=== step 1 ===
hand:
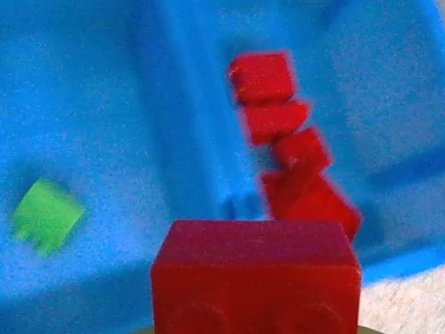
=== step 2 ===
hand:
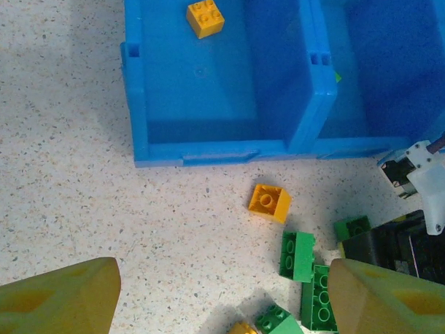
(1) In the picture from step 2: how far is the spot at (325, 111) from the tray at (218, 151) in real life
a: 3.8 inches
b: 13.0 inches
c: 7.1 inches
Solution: a: 3.8 inches
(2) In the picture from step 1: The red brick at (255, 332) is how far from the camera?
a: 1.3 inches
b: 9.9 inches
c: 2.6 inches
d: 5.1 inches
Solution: c: 2.6 inches
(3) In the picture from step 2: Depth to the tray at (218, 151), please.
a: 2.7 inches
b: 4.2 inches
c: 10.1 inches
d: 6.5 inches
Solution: c: 10.1 inches
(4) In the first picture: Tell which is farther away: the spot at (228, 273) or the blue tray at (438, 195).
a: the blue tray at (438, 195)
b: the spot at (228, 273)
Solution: a: the blue tray at (438, 195)
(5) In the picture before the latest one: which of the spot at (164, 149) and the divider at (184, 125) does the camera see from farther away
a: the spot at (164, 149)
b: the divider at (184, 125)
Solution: a: the spot at (164, 149)
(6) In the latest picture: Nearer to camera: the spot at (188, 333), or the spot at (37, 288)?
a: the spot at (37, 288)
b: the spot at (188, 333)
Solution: a: the spot at (37, 288)
